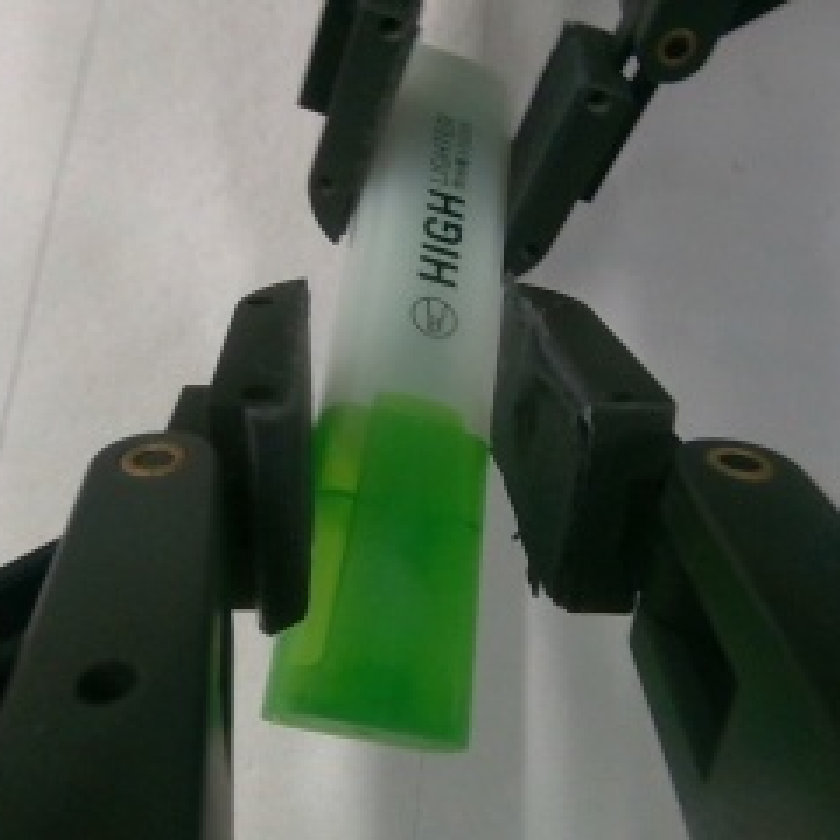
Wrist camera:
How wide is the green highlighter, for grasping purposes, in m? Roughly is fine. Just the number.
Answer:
0.02
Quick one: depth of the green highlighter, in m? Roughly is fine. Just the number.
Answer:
0.09
